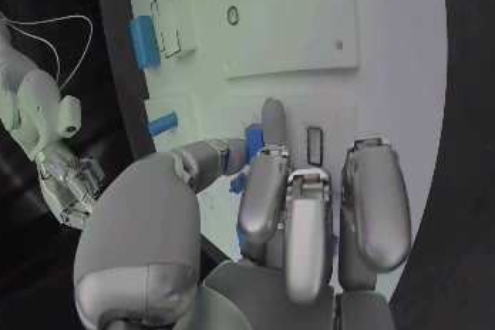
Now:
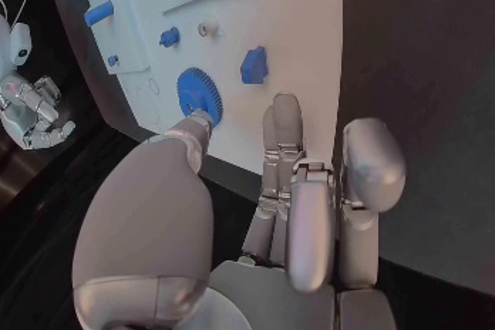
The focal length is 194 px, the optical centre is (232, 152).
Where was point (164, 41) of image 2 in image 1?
[233, 189]
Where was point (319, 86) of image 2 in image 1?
[377, 278]
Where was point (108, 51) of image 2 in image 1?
[162, 147]
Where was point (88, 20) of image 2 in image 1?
[151, 130]
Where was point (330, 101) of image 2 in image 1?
[383, 290]
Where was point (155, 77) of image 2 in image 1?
[210, 196]
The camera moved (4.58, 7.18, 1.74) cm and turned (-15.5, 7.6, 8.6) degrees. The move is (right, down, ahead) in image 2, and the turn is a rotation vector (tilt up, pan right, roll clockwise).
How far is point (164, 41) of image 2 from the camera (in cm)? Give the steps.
Same point in image 1: (233, 189)
Lens distortion: too large to triangulate
Estimated depth ≈ 18.6 cm
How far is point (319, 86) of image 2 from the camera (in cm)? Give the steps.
Same point in image 1: (377, 278)
Lens distortion: too large to triangulate
Estimated depth ≈ 14.0 cm
